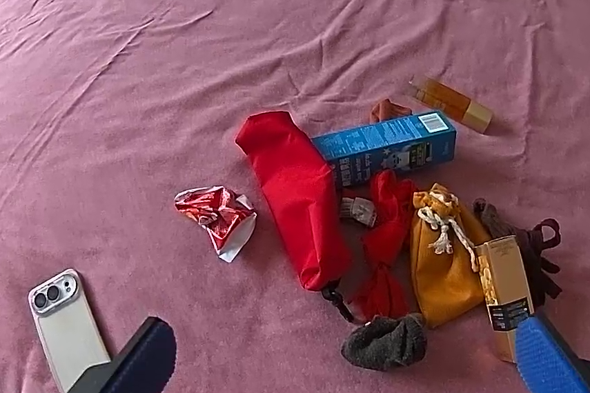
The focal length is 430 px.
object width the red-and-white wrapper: 5.3 cm
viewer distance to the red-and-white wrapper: 42.5 cm
